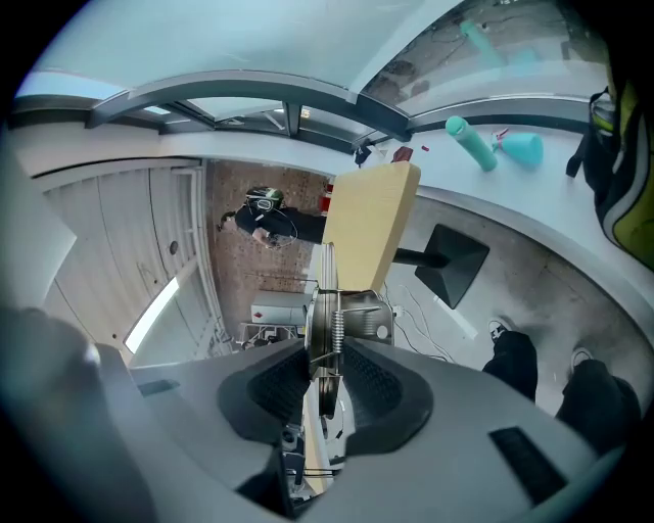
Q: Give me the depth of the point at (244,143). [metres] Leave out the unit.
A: 1.23
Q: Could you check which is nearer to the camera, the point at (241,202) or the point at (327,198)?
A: point at (327,198)
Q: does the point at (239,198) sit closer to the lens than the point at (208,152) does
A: no
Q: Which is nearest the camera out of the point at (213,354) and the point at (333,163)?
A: point at (333,163)
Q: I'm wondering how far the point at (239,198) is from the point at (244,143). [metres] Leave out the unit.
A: 1.42
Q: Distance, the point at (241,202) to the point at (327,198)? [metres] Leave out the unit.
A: 1.65
